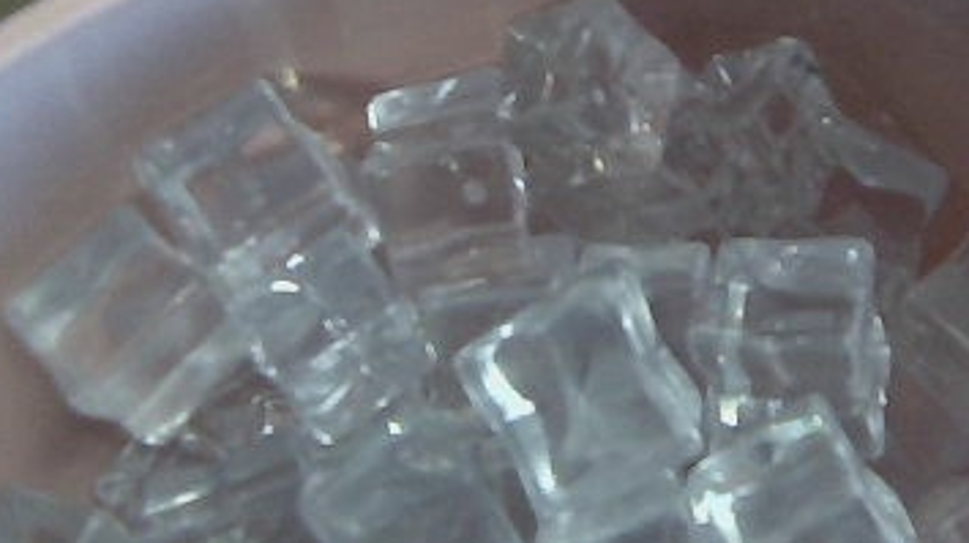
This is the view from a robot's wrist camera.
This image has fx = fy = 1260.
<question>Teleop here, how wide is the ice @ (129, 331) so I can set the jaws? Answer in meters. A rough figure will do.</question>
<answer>Approximately 0.03 meters.</answer>
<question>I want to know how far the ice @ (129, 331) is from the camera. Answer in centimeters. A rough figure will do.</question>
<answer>Close to 17 centimeters.</answer>
